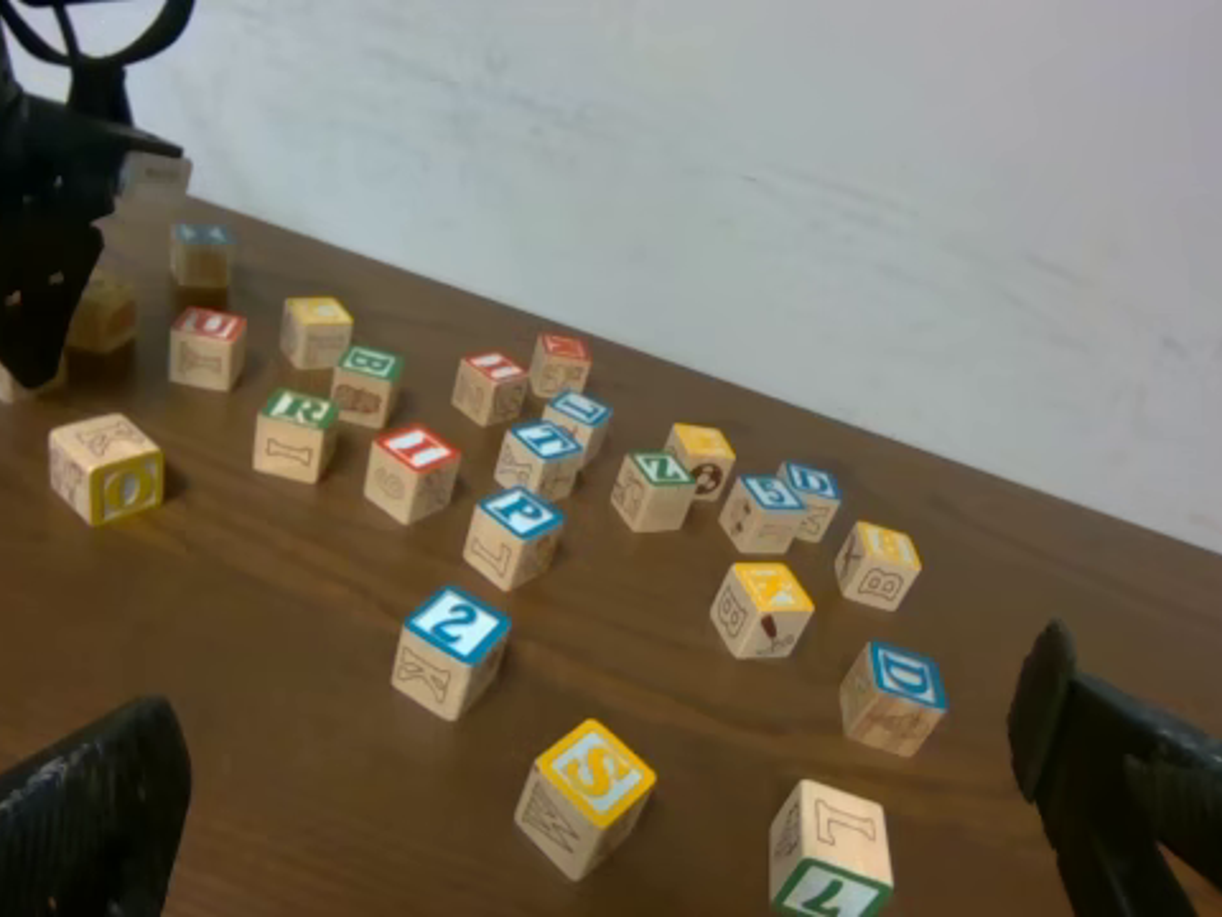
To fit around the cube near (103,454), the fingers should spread 0.045 m.
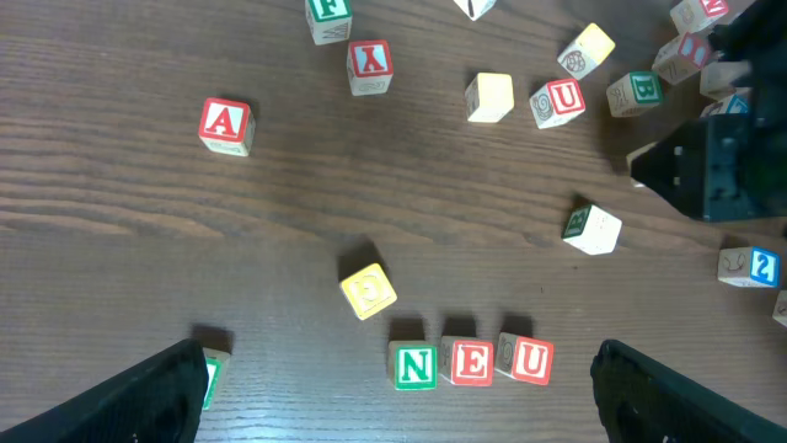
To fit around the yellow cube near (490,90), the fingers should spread 0.038 m.
